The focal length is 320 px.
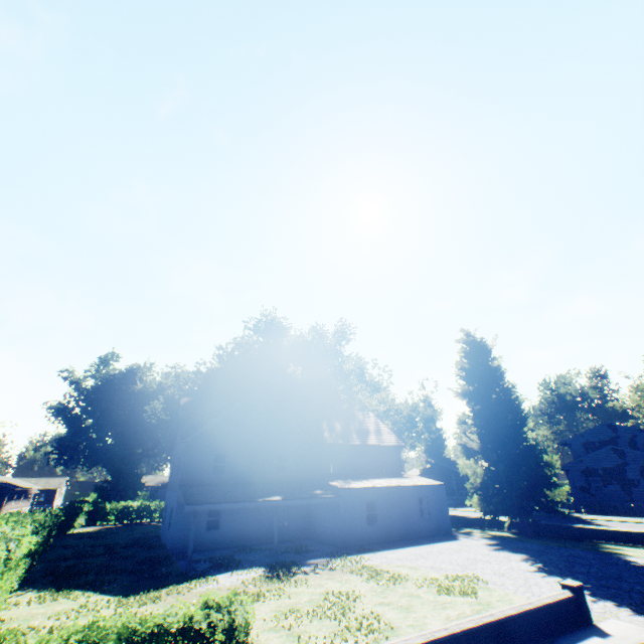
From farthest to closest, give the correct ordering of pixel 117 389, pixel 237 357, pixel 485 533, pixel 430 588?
pixel 117 389, pixel 237 357, pixel 485 533, pixel 430 588

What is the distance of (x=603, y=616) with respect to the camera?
942 centimetres

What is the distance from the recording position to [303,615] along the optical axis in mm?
10406

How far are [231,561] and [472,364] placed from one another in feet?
74.4

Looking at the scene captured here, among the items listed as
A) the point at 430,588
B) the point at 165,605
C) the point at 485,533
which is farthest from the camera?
the point at 485,533

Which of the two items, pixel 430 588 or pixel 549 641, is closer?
pixel 549 641

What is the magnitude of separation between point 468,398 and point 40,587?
94.6ft

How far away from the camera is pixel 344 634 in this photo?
885 centimetres

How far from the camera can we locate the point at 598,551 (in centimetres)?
1756

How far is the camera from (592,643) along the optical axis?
25.9ft

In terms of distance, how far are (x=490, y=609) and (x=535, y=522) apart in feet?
56.3

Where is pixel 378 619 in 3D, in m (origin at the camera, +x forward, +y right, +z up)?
(9.84, 1.74, -9.08)

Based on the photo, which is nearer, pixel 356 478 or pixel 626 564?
pixel 626 564

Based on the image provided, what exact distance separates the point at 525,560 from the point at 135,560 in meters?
21.5

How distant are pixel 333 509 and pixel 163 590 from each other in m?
12.2

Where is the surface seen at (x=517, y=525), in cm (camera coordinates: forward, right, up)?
(2439, 1482, -1543)

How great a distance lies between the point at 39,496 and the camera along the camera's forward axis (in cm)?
7281

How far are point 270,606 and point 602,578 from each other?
44.0 feet

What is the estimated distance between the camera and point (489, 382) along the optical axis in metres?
26.9

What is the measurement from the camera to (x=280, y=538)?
24234 millimetres

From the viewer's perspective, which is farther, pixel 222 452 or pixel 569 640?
pixel 222 452

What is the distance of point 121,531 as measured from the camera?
105 feet

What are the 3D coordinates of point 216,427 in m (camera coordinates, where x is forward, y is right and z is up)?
(25.34, -8.28, -8.28)
